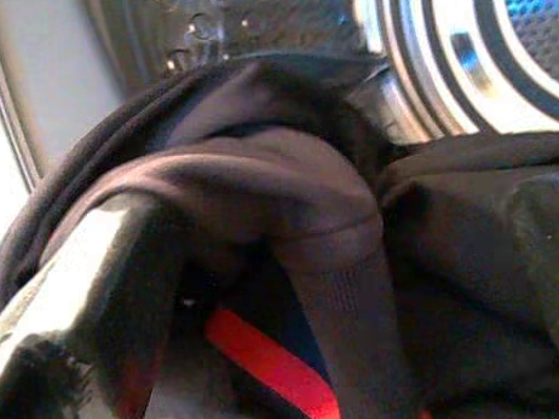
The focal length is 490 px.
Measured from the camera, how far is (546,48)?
1.676ft

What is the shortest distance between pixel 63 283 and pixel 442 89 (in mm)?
562

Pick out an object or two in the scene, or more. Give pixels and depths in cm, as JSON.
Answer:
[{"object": "garment", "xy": [293, 201], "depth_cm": 9.0}]

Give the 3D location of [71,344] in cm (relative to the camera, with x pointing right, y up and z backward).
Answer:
(-2.3, -1.5, -5.5)

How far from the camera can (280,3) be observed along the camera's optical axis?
1.520ft

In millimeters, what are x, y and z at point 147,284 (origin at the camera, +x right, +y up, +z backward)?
(-19, -11, -69)

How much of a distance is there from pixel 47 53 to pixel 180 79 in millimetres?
193

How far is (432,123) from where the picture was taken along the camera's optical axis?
0.578m

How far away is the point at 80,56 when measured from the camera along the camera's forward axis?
0.284 meters

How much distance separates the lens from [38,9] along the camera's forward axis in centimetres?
25.9

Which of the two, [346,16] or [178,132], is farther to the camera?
[346,16]

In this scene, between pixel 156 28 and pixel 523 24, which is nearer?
pixel 156 28

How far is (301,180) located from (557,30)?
0.531 m

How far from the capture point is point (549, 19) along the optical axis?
0.501 meters

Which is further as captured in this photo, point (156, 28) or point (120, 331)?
point (156, 28)

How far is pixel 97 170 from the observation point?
0.326 ft

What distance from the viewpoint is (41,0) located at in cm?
26.0

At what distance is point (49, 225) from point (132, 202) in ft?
0.121
